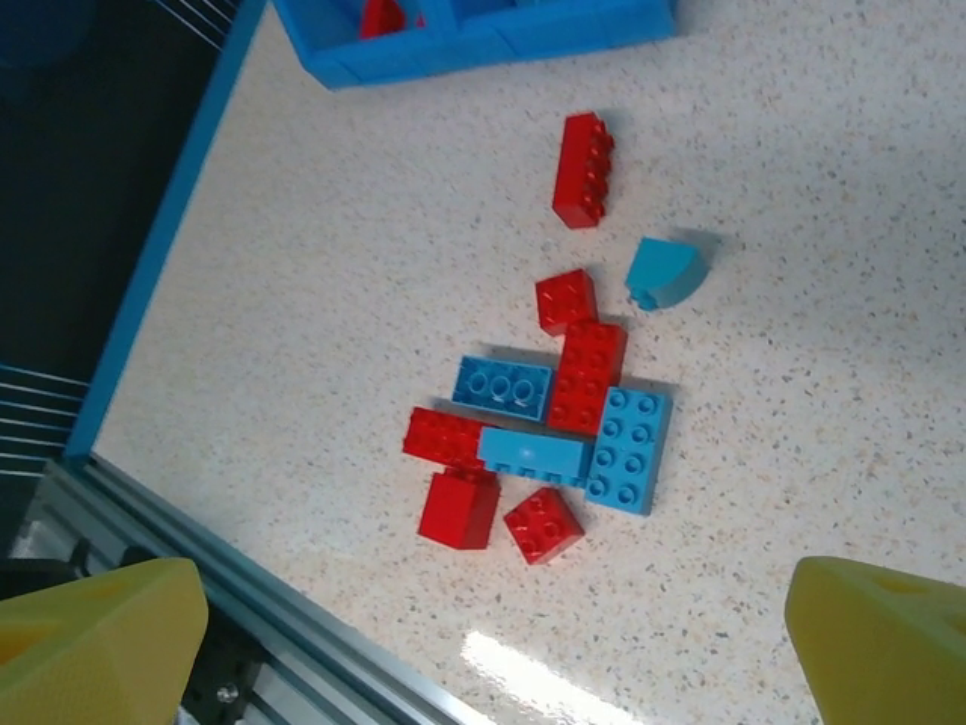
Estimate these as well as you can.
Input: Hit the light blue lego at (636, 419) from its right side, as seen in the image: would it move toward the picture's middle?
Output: Yes
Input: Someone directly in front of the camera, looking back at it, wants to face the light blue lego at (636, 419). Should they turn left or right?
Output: Left
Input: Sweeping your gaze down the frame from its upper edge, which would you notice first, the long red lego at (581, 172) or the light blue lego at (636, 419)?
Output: The long red lego
